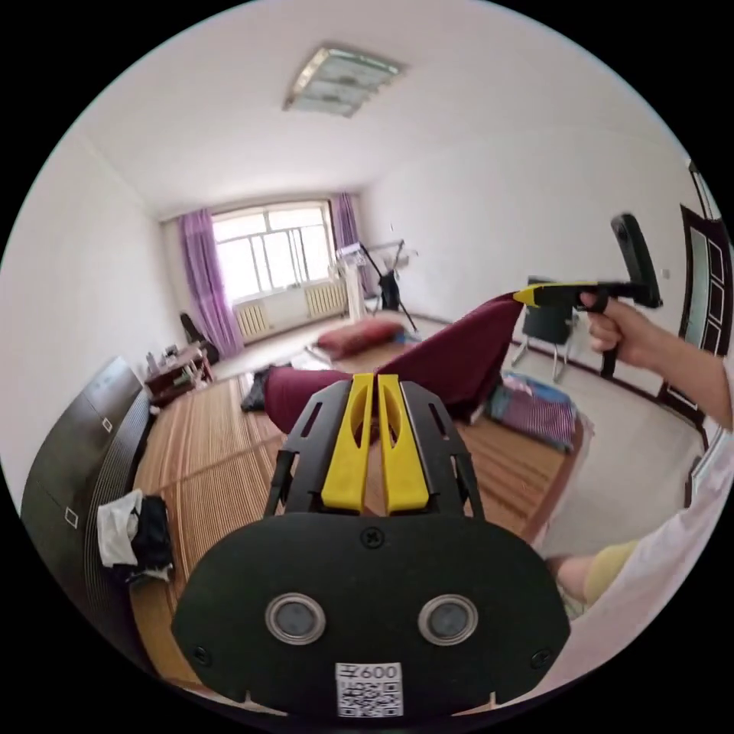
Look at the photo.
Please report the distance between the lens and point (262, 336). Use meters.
The estimated depth of point (262, 336) from the camera is 4.166 meters.
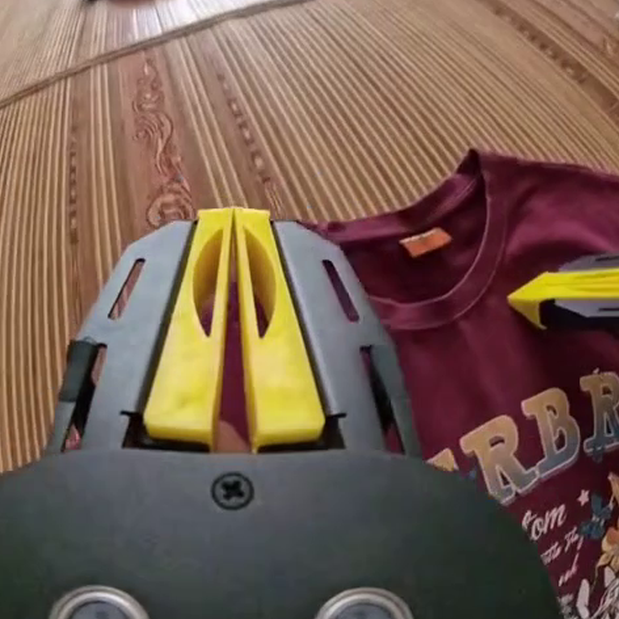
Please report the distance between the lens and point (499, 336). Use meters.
The estimated depth of point (499, 336) from the camera is 0.306 meters.
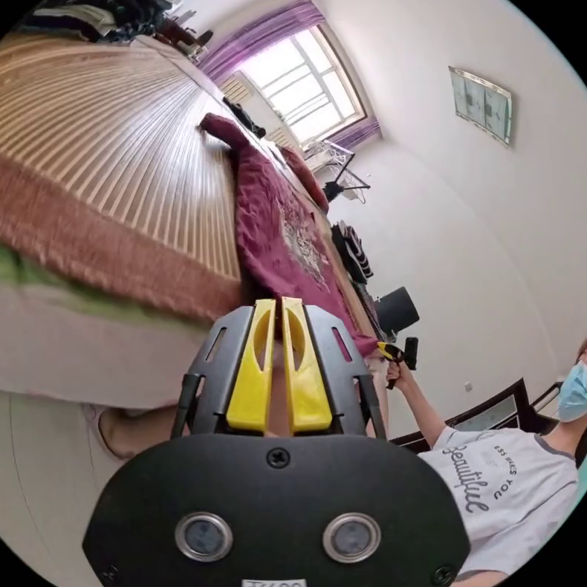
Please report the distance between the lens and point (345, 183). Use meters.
The estimated depth of point (345, 183) from the camera is 3.541 meters.
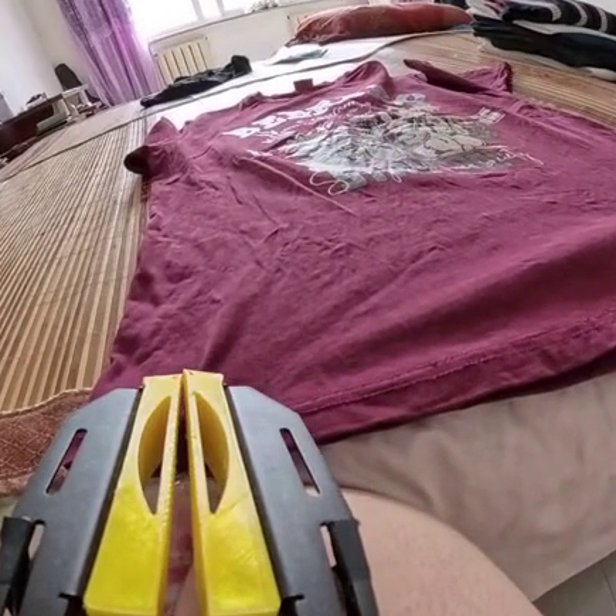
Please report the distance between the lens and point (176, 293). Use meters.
The estimated depth of point (176, 293) from the camera is 0.326 meters.
